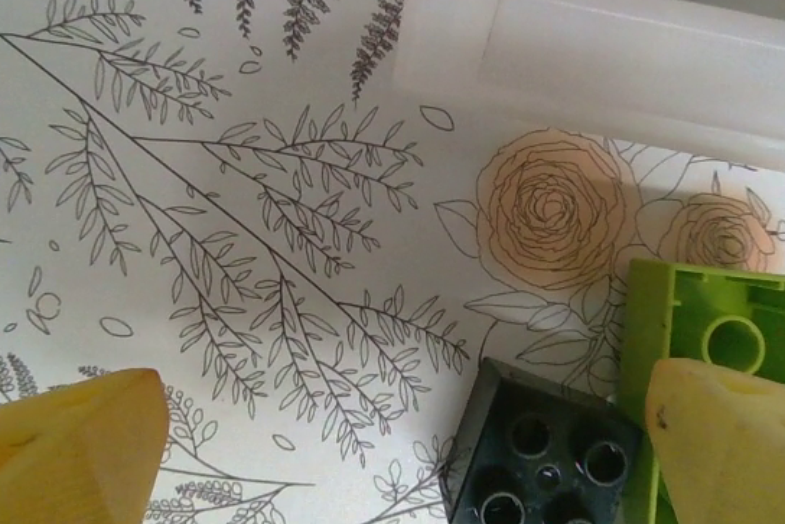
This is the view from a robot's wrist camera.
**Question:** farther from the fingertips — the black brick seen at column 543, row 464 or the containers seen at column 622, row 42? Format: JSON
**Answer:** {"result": "containers"}

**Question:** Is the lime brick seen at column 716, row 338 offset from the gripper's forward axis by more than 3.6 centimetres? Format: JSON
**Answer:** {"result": true}

